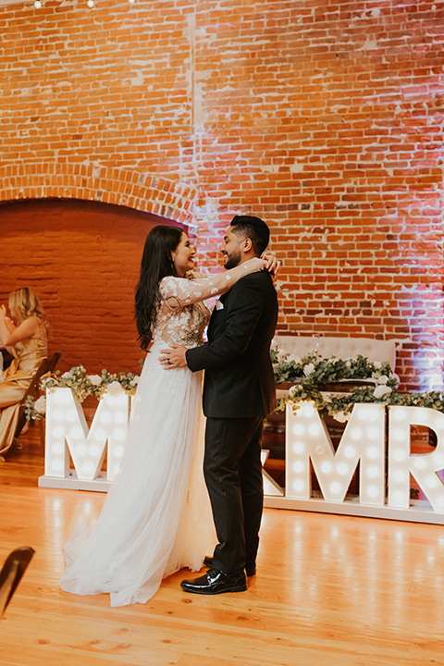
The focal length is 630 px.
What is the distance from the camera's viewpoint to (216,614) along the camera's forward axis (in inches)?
103

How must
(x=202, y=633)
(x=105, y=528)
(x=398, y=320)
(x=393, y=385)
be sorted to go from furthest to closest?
(x=398, y=320) > (x=393, y=385) > (x=105, y=528) > (x=202, y=633)

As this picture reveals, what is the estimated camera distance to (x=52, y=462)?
15.0ft

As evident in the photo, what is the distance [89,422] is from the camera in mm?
6777

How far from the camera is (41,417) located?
504 centimetres

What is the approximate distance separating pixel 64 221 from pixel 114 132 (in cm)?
125

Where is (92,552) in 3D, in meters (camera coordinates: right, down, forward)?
(-0.61, 1.03, 2.93)

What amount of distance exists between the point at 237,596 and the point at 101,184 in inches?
211

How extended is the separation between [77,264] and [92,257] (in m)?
0.22

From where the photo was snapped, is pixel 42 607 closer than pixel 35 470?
Yes

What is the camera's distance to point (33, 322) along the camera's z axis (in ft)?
18.7

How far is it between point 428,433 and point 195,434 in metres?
3.88

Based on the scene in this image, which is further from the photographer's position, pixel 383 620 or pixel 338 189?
pixel 338 189

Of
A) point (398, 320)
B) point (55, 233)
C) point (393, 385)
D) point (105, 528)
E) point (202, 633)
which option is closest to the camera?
point (202, 633)

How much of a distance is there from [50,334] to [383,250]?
4089mm

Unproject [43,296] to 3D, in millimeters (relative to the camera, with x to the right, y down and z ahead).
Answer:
(-2209, -451, 7715)

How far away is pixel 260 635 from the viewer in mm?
2453

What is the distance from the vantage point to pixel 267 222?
6.68 m

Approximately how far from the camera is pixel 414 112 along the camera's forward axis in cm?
614

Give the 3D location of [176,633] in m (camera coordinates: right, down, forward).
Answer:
(-0.18, 1.19, 2.47)

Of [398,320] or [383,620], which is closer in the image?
[383,620]

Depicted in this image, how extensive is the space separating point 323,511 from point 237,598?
4.55ft

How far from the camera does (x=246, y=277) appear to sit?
279 centimetres
